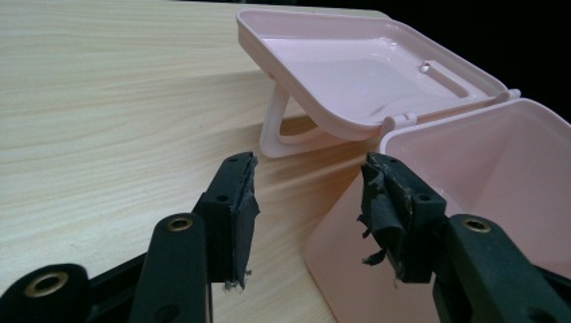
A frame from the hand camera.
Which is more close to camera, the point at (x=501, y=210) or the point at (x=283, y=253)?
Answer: the point at (x=283, y=253)
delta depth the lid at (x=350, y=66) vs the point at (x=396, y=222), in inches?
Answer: 7.8 inches
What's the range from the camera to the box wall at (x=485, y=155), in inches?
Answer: 11.1 inches
